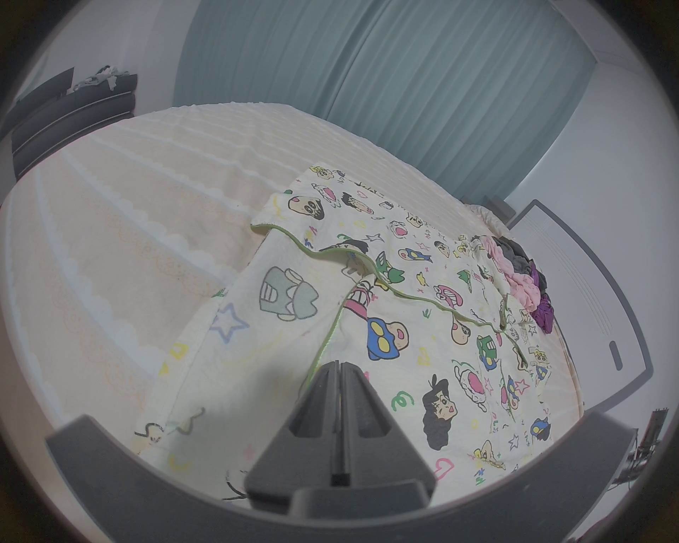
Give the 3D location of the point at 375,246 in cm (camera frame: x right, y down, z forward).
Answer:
(4.4, -3.0, 21.7)

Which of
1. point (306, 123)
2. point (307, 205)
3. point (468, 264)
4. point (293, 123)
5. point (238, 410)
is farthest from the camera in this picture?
point (306, 123)

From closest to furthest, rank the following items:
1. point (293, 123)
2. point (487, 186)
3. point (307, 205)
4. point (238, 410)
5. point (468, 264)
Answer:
point (238, 410)
point (307, 205)
point (468, 264)
point (293, 123)
point (487, 186)

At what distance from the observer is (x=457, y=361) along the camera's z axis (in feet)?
0.53

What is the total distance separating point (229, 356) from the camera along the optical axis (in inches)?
3.53

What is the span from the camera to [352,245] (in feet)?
0.58

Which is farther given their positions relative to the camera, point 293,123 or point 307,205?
point 293,123

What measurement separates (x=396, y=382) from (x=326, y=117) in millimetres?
1590

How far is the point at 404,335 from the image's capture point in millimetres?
158

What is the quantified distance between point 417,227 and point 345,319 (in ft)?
0.90

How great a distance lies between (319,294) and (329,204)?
5.47 inches

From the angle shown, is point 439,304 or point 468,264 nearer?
point 439,304

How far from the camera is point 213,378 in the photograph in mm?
79

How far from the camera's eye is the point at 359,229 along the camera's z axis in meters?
0.23

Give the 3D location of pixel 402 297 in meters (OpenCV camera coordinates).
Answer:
(0.065, 0.027, 0.179)

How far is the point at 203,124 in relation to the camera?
11.00 inches

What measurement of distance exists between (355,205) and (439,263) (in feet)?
0.54

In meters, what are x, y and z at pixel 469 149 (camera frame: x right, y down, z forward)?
(1.030, -0.963, 1.084)

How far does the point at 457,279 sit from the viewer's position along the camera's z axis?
26.5cm

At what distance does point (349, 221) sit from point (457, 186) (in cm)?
160.6

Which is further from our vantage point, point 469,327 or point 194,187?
point 469,327

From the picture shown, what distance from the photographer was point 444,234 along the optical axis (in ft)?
1.35

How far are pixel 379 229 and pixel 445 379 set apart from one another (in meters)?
0.20
